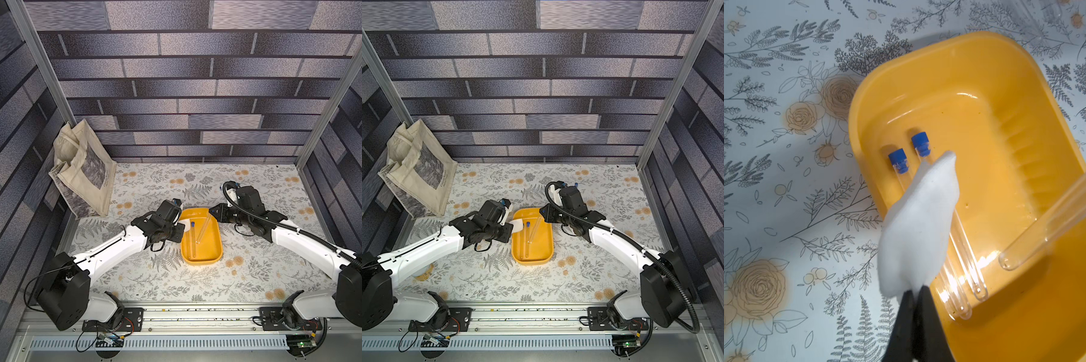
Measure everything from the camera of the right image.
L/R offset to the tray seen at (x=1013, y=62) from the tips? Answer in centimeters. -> Roughly 8.4cm right.
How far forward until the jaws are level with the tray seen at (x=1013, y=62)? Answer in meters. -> 0.133m along the approach axis.
